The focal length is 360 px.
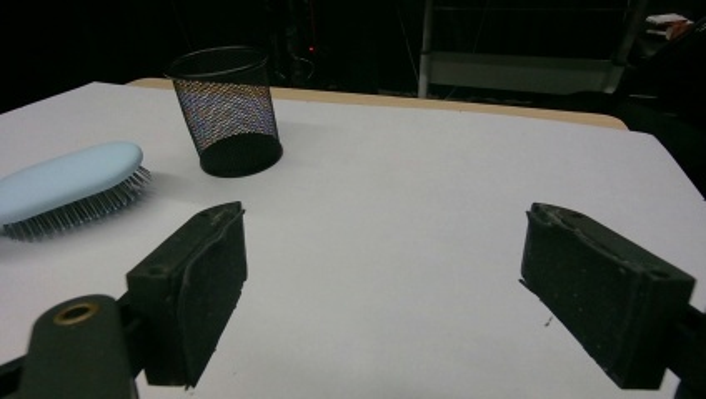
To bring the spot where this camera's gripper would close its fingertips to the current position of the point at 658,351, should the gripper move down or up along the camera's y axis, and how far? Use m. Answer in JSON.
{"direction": "down", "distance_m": 0.021}

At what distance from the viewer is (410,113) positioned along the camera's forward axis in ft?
1.443

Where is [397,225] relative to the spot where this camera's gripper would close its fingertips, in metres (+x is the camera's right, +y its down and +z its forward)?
(0.025, 0.014, 0.163)

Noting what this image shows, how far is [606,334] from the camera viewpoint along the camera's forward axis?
0.231 ft

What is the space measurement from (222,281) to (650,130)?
107.4 centimetres

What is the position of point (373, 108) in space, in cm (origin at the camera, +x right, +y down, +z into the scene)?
(2.7, -11.3, 45.7)

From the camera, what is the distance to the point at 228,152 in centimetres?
32.7

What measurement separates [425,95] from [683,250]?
153.7 centimetres

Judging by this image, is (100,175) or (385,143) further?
(385,143)

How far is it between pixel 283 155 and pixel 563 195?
25.9cm

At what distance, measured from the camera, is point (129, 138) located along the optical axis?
1.383 ft

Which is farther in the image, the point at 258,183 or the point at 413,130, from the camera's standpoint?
the point at 413,130

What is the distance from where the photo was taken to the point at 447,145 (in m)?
0.373

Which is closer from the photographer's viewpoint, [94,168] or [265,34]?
[94,168]

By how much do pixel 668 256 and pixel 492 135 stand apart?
0.192 meters

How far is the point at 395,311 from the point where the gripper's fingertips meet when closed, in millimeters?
119

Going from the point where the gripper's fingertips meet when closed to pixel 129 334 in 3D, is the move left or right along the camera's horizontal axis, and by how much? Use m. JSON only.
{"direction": "left", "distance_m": 0.046}

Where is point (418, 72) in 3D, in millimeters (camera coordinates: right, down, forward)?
(328, -623, 1782)

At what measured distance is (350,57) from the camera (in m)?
1.838

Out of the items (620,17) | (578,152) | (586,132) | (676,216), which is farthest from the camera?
(620,17)

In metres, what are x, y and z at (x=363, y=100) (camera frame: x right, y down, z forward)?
(0.017, -0.148, 0.545)

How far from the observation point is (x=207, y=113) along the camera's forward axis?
0.303 m

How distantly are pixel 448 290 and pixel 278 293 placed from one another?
0.106 meters

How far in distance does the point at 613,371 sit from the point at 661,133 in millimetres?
1039

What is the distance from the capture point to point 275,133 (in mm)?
356

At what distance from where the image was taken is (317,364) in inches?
7.41

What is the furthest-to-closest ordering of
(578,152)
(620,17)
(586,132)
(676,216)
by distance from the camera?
(620,17)
(586,132)
(578,152)
(676,216)
